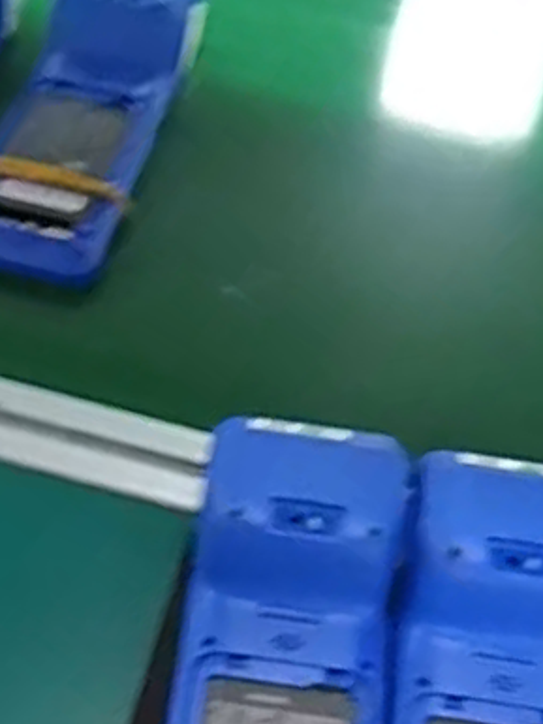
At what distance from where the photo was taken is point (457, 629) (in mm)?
407

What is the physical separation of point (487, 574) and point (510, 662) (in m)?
0.04

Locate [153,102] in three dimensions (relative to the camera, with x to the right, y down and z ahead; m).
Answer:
(-0.068, -0.147, 0.615)

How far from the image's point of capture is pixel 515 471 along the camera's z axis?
1.407ft

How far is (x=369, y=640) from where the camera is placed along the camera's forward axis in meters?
0.41

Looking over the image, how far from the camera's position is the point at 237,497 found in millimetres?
412

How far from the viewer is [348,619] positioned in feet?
1.34

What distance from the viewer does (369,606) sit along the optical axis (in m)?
0.41

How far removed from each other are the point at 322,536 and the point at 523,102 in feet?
2.54

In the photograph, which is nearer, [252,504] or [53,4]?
[252,504]

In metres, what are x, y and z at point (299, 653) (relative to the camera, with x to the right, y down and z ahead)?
(0.011, 0.113, 0.401)

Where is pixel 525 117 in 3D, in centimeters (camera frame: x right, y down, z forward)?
(24.6, -23.6, 107.6)

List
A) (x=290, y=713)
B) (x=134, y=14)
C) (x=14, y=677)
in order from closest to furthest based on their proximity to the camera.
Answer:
(x=290, y=713) < (x=14, y=677) < (x=134, y=14)

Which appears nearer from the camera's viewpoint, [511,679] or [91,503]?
[511,679]

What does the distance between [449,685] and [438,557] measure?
0.05 metres

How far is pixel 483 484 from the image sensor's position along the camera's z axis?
422 mm

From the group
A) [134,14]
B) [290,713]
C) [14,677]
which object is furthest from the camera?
[134,14]

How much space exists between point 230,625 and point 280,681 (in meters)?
0.03

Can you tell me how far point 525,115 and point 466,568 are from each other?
76.5cm

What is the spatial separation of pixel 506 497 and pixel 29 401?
0.704 ft

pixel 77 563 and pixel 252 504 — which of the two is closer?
pixel 252 504

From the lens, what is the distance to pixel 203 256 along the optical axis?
0.56m

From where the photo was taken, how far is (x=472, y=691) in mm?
402
